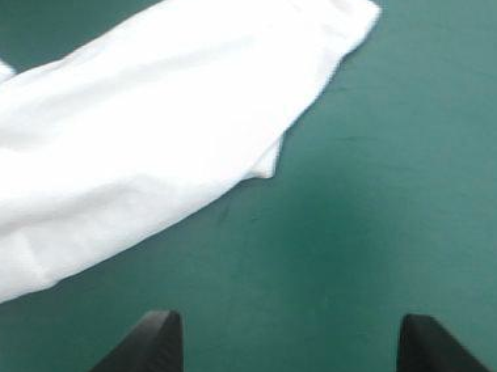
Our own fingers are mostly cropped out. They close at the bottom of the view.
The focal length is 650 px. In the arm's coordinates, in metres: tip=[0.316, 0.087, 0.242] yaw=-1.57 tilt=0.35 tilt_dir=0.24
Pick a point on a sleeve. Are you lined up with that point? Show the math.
Sleeve: pixel (112, 167)
Going straight down, the gripper lands at: (314, 255)
Offset right in the image ≈ -0.088 m
Offset up in the image ≈ 0.037 m
Image right, in the arm's axes = (cos(yaw), sin(yaw)) = (cos(-1.57), sin(-1.57)) = (0.001, -1.000)
Image up, in the arm's axes = (-sin(yaw), cos(yaw)) = (1.000, 0.001)
Move = offset right × image right + offset up × image up = -0.088 × (0.001, -1.000) + 0.037 × (1.000, 0.001) = (0.037, 0.088) m
Goal = tip + move = (0.316, 0.087) + (0.037, 0.088) = (0.353, 0.175) m
Length of the move = √(0.037² + 0.088²) = 0.095 m
Lined up (within 0.02 m)? 0.095 ≥ 0.02, so no
